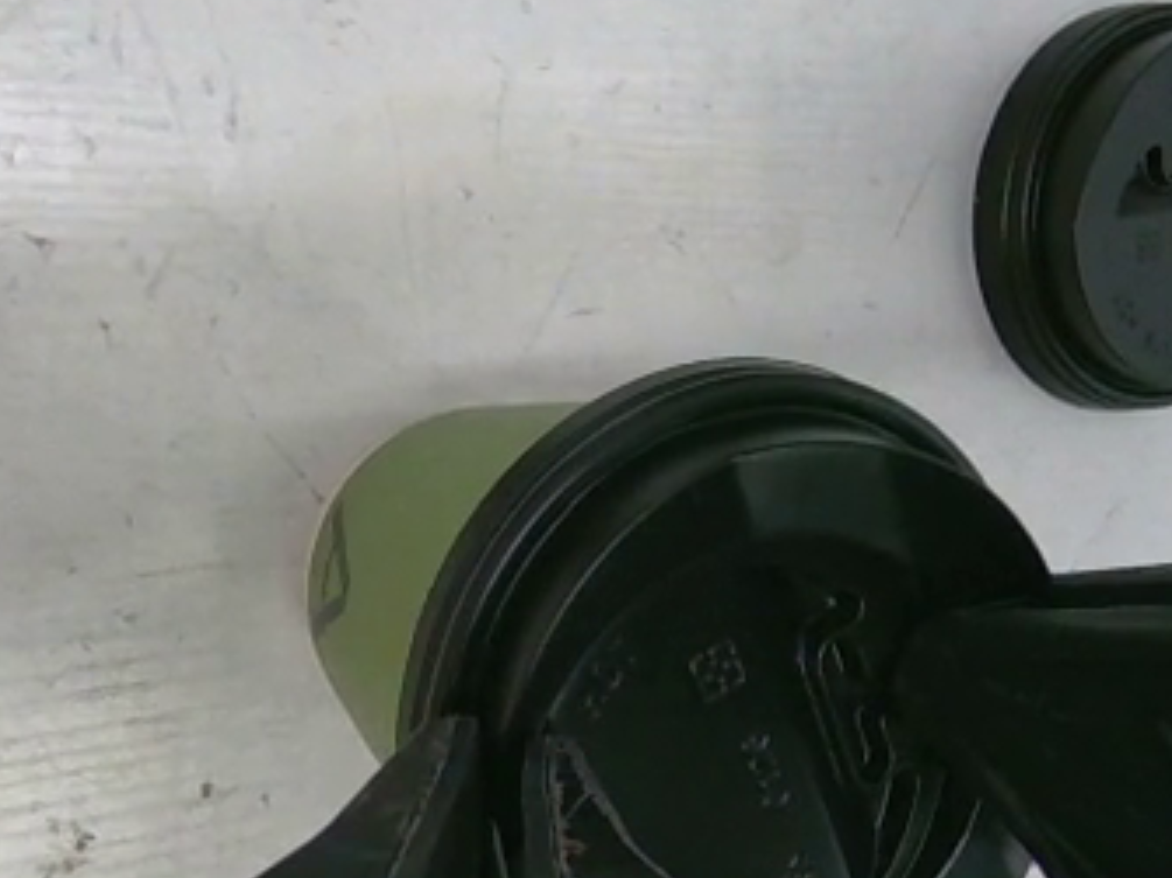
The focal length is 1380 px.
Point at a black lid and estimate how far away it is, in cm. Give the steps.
Position in the image: (1159, 152)
Edge pixels: (1140, 405), (1163, 4)
Size in the image = sqrt((1163 - 1140)^2 + (405 - 4)^2) = 402 px
Real size ≈ 8.6 cm
Distance = focal length * real size / size in the image = 1380 * 8.6 / 402 = 29.5 cm
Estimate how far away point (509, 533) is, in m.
0.152
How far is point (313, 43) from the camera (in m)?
0.236
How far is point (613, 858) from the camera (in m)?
0.104
